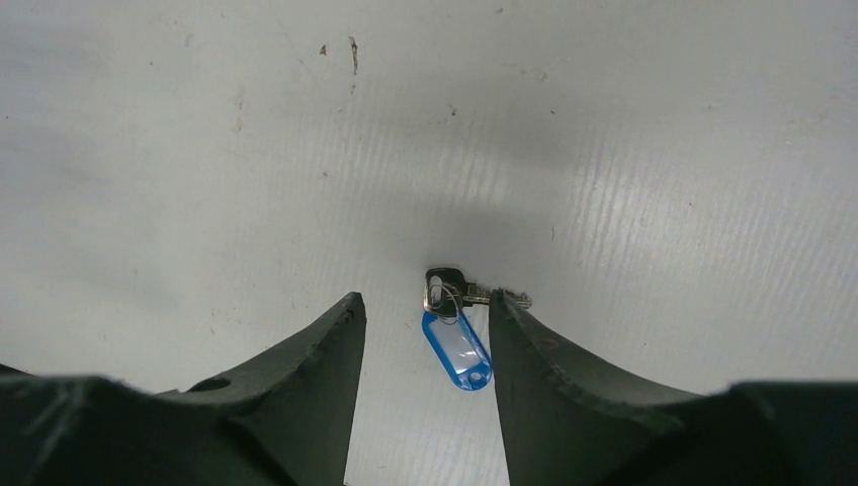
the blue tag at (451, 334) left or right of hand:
right
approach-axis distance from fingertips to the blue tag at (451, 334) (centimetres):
2
